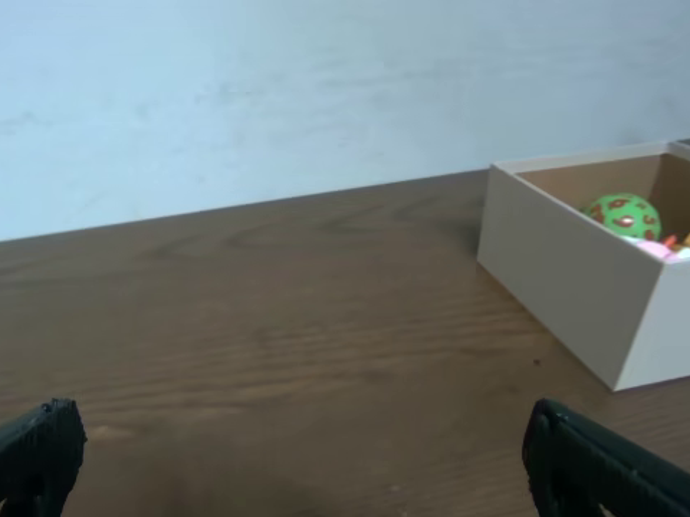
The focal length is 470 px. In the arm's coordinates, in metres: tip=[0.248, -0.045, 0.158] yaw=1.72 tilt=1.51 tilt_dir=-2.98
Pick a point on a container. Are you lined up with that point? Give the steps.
Container: at (565, 273)
Spot straight below the gripper: below the image
Error right in the image ~ 0.191 m
Error up in the image ~ 0.223 m
Image right, in the arm's axes = (cos(yaw), sin(yaw)) = (cos(1.72), sin(1.72)) = (-0.149, 0.989)
Image up, in the arm's axes = (-sin(yaw), cos(yaw)) = (-0.989, -0.149)
Move = error right * image right + error up * image up = 0.191 * (-0.149, 0.989) + 0.223 * (-0.989, -0.149) = (-0.249, 0.156) m
New position = tip + move = (0.248, -0.045) + (-0.249, 0.156) = (-0.001, 0.111) m
Distance to move = sqrt((-0.249)**2 + 0.156**2) = 0.294 m
Lined up (within 0.02 m)? 0.294 >= 0.02, so no
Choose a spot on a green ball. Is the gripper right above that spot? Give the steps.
Green ball: at (623, 216)
Spot straight below the gripper: below the image
Error right in the image ~ 0.281 m
Error up in the image ~ 0.306 m
Image right, in the arm's axes = (cos(yaw), sin(yaw)) = (cos(1.72), sin(1.72)) = (-0.149, 0.989)
Image up, in the arm's axes = (-sin(yaw), cos(yaw)) = (-0.989, -0.149)
Move = error right * image right + error up * image up = 0.281 * (-0.149, 0.989) + 0.306 * (-0.989, -0.149) = (-0.345, 0.232) m
New position = tip + move = (0.248, -0.045) + (-0.345, 0.232) = (-0.097, 0.187) m
Distance to move = sqrt((-0.345)**2 + 0.232**2) = 0.416 m
Lined up (within 0.02 m)? 0.416 >= 0.02, so no
